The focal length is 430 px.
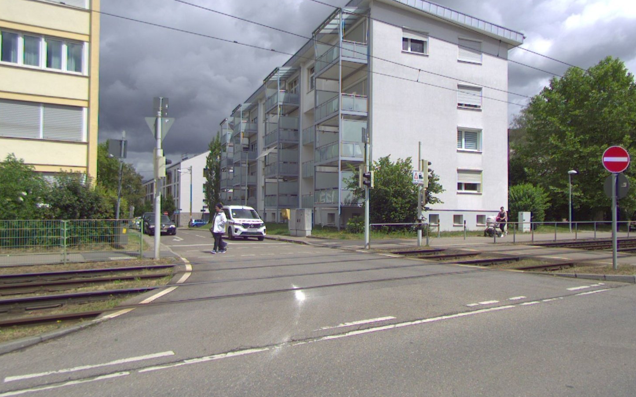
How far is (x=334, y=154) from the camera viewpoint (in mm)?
25667

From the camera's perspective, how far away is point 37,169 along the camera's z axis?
43.5ft

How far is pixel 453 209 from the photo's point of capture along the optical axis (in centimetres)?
2839

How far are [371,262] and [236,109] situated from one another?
47.2m

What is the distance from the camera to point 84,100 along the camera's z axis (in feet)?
55.9

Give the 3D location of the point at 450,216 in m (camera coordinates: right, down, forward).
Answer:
(8.35, 1.11, 28.28)

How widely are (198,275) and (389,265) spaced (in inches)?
183

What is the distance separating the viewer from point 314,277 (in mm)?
8389

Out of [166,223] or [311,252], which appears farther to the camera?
[166,223]

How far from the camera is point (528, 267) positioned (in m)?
10.4

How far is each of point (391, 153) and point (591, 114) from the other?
66.2 feet

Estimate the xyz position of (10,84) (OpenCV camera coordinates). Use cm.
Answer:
(-1177, -420, 1570)

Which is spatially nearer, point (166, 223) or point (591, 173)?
point (166, 223)

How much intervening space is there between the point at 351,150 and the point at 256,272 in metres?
17.5

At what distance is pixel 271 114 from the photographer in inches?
1726

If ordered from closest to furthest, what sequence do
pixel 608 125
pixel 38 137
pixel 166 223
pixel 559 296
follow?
1. pixel 559 296
2. pixel 38 137
3. pixel 166 223
4. pixel 608 125

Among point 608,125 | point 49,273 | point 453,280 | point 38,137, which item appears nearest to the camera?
point 453,280

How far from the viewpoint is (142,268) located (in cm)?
1001

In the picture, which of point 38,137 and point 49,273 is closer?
point 49,273

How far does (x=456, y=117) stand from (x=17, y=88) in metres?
24.0

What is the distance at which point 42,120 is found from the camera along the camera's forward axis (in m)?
16.3

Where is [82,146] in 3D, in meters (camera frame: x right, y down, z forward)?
(-9.63, -2.06, 16.97)

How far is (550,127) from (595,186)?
5.62 meters
